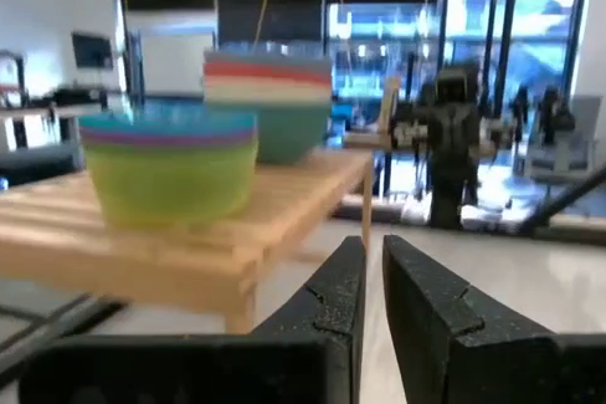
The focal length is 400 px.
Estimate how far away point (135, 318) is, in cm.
47.9
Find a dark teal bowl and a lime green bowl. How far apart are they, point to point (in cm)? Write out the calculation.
Dark teal bowl: at (291, 123), depth ≈ 44.3 cm
Lime green bowl: at (164, 187), depth ≈ 25.5 cm
Offset in the image plane ≈ 9.1 cm
Depth offset = 44.3 - 25.5 = 18.8 cm
Distance = √(offset in the image plane² + depth offset²) = √(9.1² + 18.8²) = 20.9 cm
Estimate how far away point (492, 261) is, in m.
0.667
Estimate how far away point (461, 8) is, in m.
3.632
